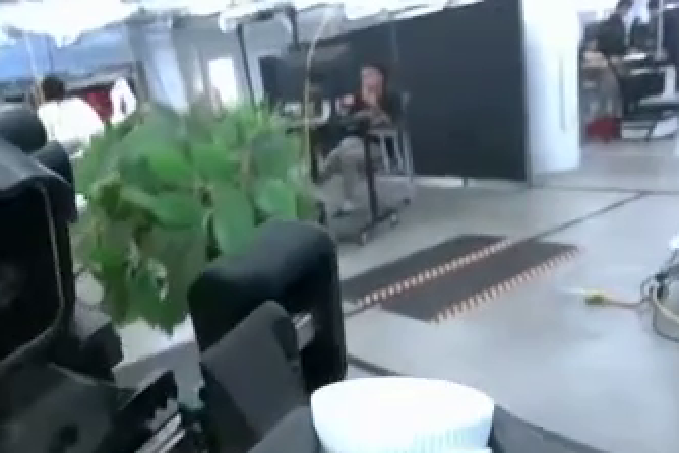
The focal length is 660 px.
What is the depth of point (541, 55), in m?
4.892
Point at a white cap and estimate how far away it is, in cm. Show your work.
Location: (393, 421)
Edges: (313, 417), (491, 426)
Size in pixels = √((491 - 313)² + (426 - 417)²) = 178 px
Actual size ≈ 2.5 cm
Depth = focal length · actual size / size in pixels = 660 · 2.5 / 178 = 9.3 cm
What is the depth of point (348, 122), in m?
4.703
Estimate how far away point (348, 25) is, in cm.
502.5
